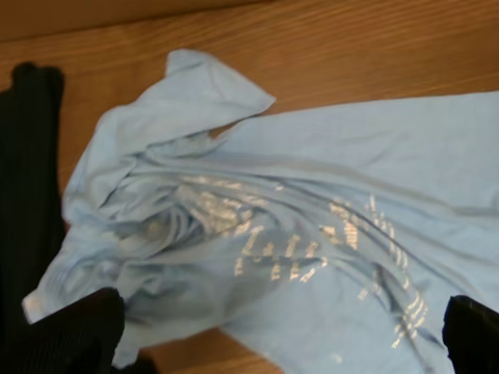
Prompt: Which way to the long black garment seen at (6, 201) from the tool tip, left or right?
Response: left

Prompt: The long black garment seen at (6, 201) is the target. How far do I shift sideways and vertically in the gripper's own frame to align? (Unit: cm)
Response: 28.1 centimeters left / 8.8 centimeters down

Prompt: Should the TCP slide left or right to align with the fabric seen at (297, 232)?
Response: right

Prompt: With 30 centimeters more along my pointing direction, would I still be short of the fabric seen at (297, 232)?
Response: no

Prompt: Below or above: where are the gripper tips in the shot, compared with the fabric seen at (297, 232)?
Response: below

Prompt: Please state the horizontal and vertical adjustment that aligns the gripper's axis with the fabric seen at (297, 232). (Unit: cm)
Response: 1.3 centimeters right / 13.3 centimeters down

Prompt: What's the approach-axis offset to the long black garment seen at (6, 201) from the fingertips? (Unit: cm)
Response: 22.5 centimeters

